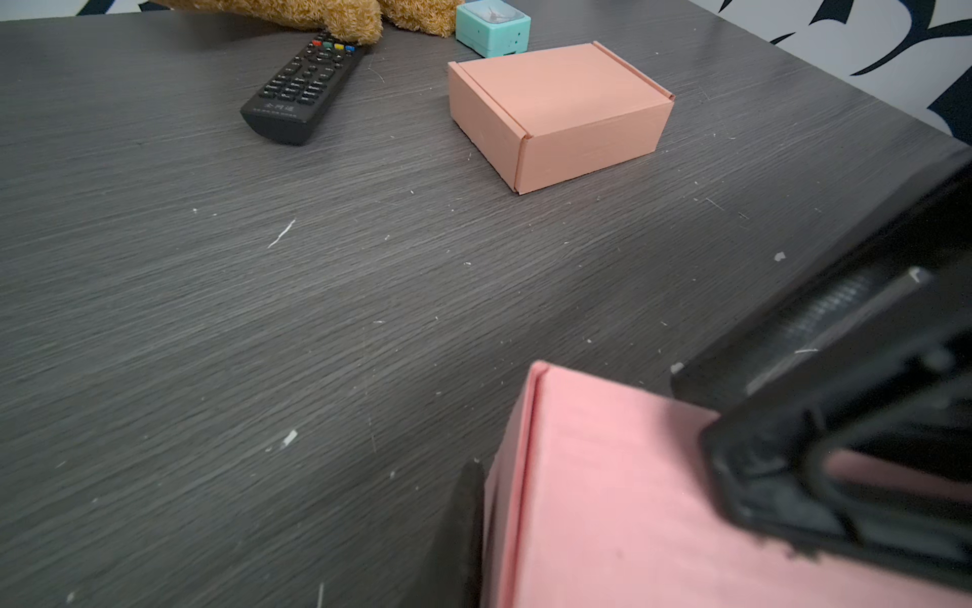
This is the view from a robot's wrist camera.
The TCP must translate sideways to align with the black remote, by 14.6 centimeters left.
Pointing the fingers straight at the box near (562, 112) calls for a shift of 4.7 centimeters right and 8.4 centimeters up.
Seen from the camera, the black remote lies at a depth of 23.2 centimeters.
The TCP, moving up or down in the tool frame to center on the black remote, needs to go 8.5 centimeters up.
The camera sees the box near (562, 112) at a depth of 23.8 centimeters.
